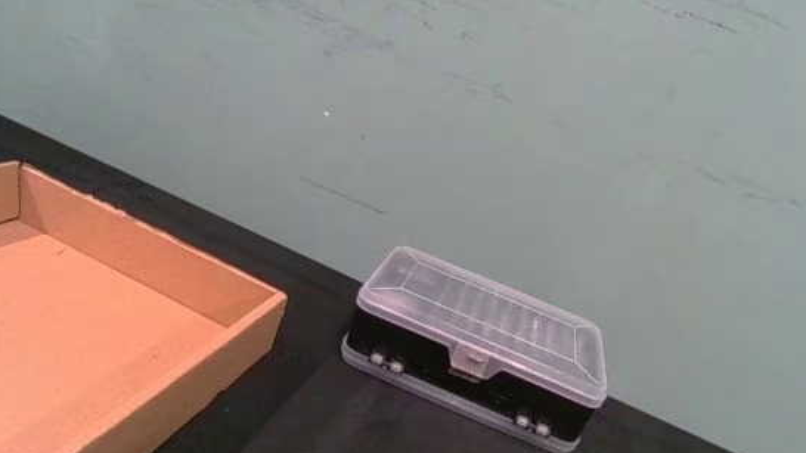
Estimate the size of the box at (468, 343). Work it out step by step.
Real size ≈ 15.1 cm
Opposite edges: (358, 297), (603, 400)
Apparent size = √((603 − 358)² + (400 − 297)²) = 266 px
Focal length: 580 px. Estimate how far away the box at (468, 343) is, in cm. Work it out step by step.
Distance from the camera = focal length × real size ÷ apparent size = 580 × 15.1 ÷ 266 = 32.9 cm
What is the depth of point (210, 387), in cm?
28.4
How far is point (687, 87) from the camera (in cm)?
56.2
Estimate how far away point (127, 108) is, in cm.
80.1
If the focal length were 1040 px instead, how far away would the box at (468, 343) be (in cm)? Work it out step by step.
Distance from the camera = focal length × real size ÷ apparent size = 1040 × 15.1 ÷ 266 = 59.0 cm
